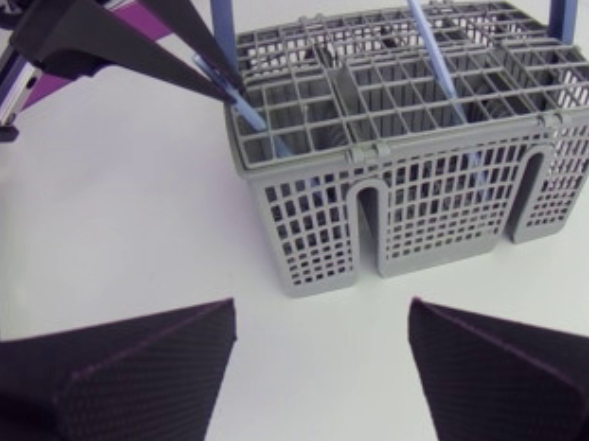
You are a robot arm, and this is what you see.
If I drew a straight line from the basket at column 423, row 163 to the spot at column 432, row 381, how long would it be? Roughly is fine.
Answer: 130 mm
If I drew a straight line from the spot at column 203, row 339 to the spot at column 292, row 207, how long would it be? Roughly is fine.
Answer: 129 mm
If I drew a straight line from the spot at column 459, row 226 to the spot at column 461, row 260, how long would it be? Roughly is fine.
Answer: 41 mm
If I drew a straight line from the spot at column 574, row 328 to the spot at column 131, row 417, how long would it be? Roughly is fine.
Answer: 269 mm
